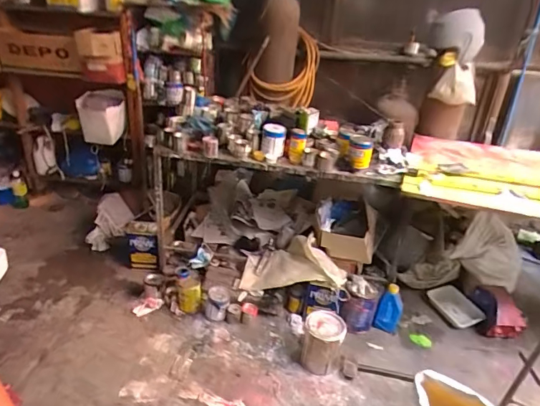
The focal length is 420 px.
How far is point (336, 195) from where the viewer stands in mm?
2334

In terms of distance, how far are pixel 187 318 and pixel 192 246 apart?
0.415m

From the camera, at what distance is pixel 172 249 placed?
2.222 metres

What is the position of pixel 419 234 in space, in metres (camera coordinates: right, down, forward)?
(0.749, 0.156, 2.091)

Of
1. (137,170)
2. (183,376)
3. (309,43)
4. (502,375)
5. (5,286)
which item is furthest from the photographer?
(137,170)

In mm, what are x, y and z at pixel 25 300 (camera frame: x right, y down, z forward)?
(-1177, 467, 2004)

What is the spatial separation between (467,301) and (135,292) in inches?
66.78

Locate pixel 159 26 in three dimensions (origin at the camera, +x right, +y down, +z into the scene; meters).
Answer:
(-0.608, -0.970, 2.289)

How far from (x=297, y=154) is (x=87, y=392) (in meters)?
1.271

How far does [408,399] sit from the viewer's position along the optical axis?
1.671m

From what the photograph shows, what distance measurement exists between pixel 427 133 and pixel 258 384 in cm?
144.1

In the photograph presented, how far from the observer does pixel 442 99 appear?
6.537 feet

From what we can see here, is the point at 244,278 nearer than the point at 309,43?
Yes

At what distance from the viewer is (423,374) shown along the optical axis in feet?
4.295

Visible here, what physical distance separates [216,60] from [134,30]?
47.3 centimetres

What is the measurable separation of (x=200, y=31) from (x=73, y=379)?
1.780 m

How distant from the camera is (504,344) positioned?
2033 mm

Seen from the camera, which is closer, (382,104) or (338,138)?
(338,138)

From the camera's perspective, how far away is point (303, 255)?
6.715ft

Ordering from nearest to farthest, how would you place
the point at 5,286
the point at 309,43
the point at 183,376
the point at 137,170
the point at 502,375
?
1. the point at 183,376
2. the point at 502,375
3. the point at 5,286
4. the point at 309,43
5. the point at 137,170

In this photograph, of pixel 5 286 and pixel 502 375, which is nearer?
pixel 502 375

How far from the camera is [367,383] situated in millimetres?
1766

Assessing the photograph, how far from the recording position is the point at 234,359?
1.808 m
